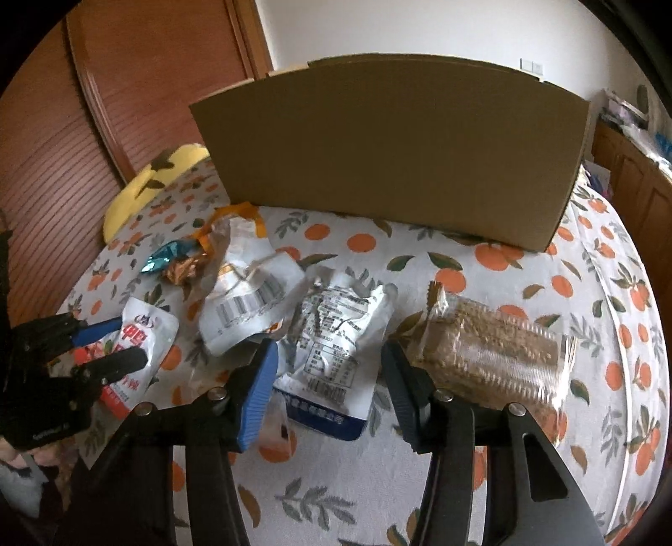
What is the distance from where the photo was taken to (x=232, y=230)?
18.1 cm

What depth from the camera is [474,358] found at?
3.82 inches

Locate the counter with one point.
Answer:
(448, 493)

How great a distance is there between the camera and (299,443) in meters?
0.106

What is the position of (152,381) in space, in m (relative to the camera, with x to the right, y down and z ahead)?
(-0.121, 0.071, 0.137)

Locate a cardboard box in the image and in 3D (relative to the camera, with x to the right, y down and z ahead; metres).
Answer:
(391, 147), at (0.039, -0.083, 0.147)

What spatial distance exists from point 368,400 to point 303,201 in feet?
0.558

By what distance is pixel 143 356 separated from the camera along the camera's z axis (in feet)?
0.449

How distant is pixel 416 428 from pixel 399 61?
6.47 inches

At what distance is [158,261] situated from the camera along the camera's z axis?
0.644 ft

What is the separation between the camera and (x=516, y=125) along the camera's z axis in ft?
0.315

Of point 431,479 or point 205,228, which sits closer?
point 431,479

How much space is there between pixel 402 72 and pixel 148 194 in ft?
2.124

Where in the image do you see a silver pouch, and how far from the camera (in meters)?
[336, 336], 0.120 meters

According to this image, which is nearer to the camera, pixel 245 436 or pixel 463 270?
pixel 245 436

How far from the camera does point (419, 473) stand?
87 mm

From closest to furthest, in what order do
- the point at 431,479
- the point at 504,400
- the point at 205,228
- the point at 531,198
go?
the point at 431,479 → the point at 504,400 → the point at 531,198 → the point at 205,228

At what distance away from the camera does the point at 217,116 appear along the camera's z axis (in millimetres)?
171

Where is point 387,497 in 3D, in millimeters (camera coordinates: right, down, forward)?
(26, 97, 82)

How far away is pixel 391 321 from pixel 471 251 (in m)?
0.082
